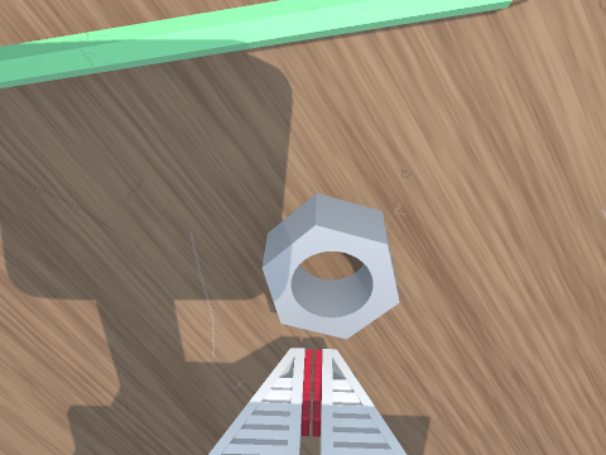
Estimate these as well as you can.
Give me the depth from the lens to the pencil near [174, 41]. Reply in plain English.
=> From the look of it, the pencil near [174, 41] is 4.2 inches from the camera.
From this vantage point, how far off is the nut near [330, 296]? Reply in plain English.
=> The range from the camera to the nut near [330, 296] is 5.3 inches.
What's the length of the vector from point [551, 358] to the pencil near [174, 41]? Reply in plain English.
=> Going straight from point [551, 358] to the pencil near [174, 41] covers 4.6 inches.
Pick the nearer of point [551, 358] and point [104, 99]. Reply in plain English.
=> Of point [551, 358] and point [104, 99], the shallower in depth is point [104, 99].
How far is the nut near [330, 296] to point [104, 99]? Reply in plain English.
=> The 3D distance between the nut near [330, 296] and point [104, 99] comes to 2.5 inches.
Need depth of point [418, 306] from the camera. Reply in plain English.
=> Along the camera's viewing axis, point [418, 306] is 5.7 inches out.
